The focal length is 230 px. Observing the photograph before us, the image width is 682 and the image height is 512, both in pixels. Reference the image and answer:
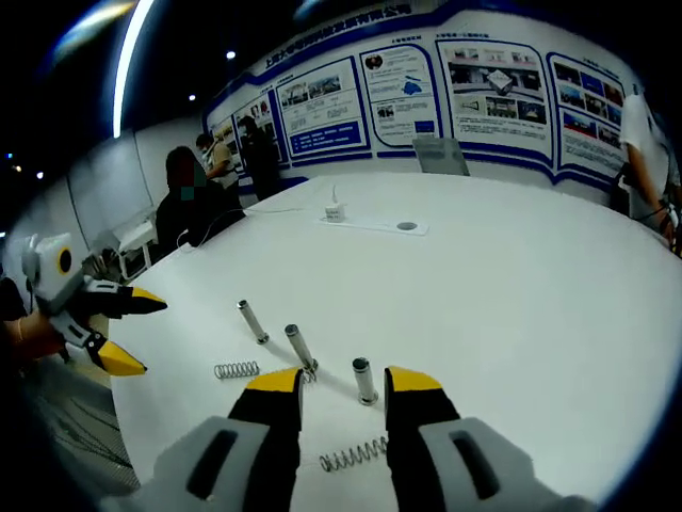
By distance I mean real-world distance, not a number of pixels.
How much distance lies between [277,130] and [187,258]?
2785 millimetres

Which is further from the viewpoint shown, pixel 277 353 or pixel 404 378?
pixel 277 353

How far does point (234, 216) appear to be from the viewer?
72.3cm

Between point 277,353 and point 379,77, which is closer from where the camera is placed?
point 277,353

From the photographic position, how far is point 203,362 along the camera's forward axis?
218mm

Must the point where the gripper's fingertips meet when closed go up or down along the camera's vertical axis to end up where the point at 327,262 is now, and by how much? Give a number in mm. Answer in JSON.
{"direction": "up", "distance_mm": 63}

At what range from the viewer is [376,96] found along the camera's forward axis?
171.9 centimetres

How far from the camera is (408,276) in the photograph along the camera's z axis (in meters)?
0.303

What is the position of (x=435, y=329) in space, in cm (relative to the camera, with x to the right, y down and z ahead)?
(9.6, 7.0, 21.8)

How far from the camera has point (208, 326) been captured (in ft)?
0.901

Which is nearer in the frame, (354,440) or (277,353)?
(354,440)

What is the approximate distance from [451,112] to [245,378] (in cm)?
217.4

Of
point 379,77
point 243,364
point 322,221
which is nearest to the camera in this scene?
point 243,364

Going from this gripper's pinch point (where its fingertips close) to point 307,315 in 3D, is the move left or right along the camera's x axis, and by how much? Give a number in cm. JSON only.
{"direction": "left", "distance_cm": 5.1}

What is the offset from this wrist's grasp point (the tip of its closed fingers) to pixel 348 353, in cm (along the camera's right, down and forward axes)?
(0.0, 2.9, 8.8)

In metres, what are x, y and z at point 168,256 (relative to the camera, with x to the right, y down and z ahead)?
(-0.595, -0.025, 0.586)

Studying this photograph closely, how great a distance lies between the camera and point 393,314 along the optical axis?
0.249m

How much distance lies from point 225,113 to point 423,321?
14.335 feet

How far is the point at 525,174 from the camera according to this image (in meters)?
1.370

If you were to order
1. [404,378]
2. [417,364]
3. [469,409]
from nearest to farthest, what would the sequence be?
[404,378]
[469,409]
[417,364]

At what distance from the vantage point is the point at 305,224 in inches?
21.53

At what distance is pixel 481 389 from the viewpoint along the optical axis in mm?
146

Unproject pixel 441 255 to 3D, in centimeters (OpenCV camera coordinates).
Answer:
(15.4, -1.3, 33.4)

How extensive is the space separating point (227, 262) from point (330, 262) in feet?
0.805

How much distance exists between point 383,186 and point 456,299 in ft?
1.999

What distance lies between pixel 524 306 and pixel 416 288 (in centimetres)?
15.0

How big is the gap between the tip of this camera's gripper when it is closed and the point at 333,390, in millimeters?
76
